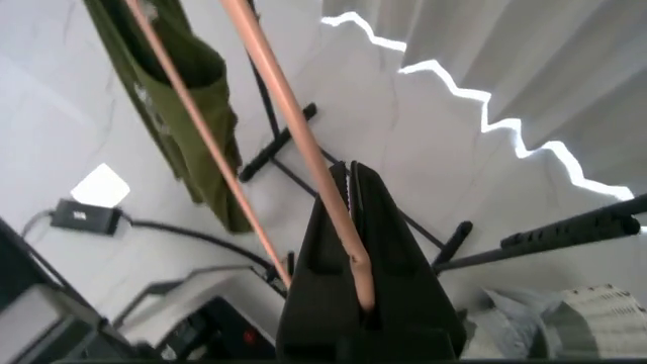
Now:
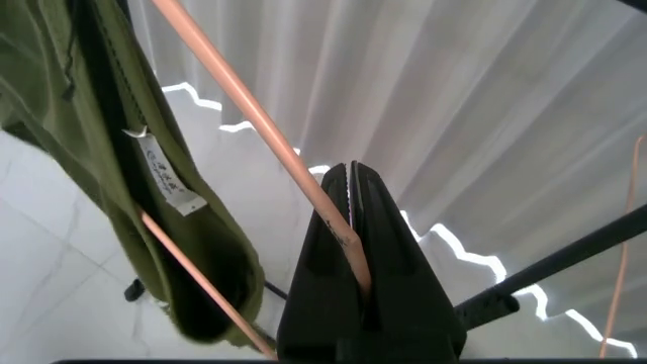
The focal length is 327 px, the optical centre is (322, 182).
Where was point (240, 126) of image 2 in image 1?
[342, 18]
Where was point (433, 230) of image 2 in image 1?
[547, 147]
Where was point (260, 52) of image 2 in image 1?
out of view
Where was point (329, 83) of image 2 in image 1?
out of view
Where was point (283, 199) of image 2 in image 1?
[381, 101]
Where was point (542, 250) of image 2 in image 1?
out of view
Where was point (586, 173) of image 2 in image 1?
out of view
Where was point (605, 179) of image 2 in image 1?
out of view
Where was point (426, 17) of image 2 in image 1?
out of view
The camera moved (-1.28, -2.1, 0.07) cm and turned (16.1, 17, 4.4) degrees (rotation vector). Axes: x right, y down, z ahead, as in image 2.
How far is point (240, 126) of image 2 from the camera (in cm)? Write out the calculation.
Same point in image 1: (342, 18)
Lens distortion: small
Without the rotation = (342, 18) rotated by (-16.1, -17, -4.4) degrees = (237, 121)
Shift in y = 121 - 126 = -5 px, too small to triangulate
Estimated depth ≈ 153.8 cm
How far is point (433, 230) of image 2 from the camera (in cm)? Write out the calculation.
Same point in image 1: (547, 147)
Lens distortion: small
Without the rotation = (547, 147) rotated by (-16.1, -17, -4.4) degrees = (426, 227)
Shift in x = 426 - 433 = -7 px, too small to triangulate
Estimated depth ≈ 135.9 cm
